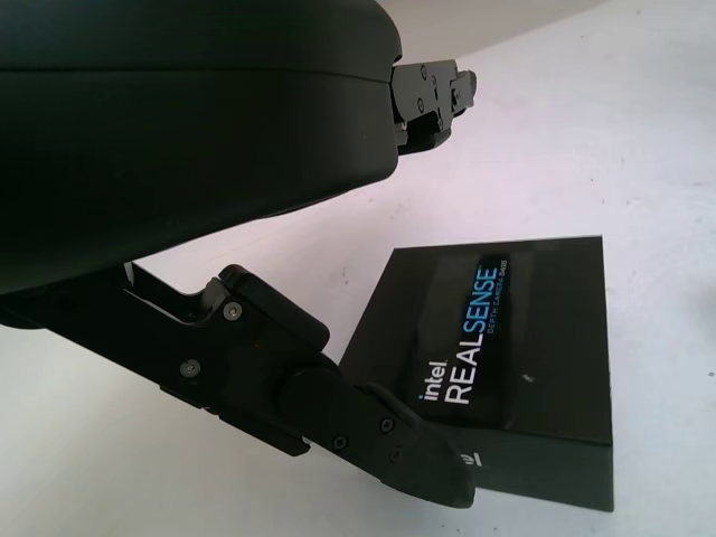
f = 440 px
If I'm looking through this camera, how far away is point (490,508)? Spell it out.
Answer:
sixteen centimetres
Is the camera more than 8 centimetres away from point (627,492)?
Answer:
yes
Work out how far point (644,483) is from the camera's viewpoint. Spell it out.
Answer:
fifteen centimetres
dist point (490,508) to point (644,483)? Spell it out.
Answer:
five centimetres
